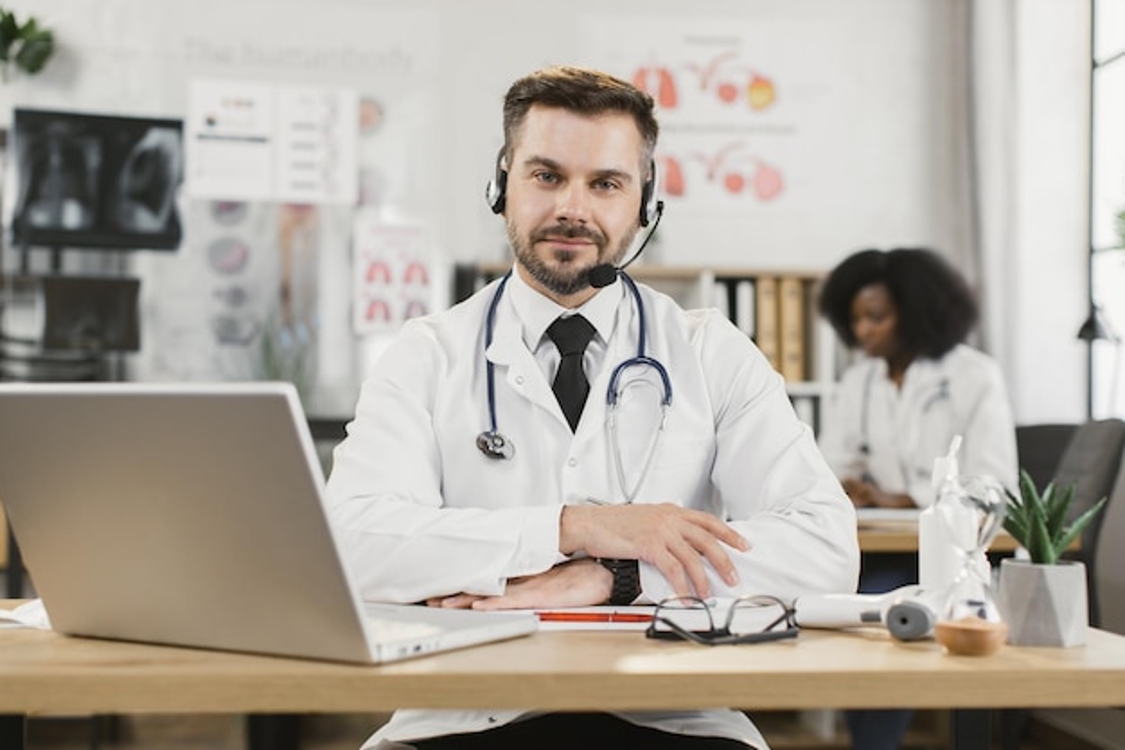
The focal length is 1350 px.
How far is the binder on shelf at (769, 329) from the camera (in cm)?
452.3
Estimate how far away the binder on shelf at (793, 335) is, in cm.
452.0
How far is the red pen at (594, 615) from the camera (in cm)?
133.5
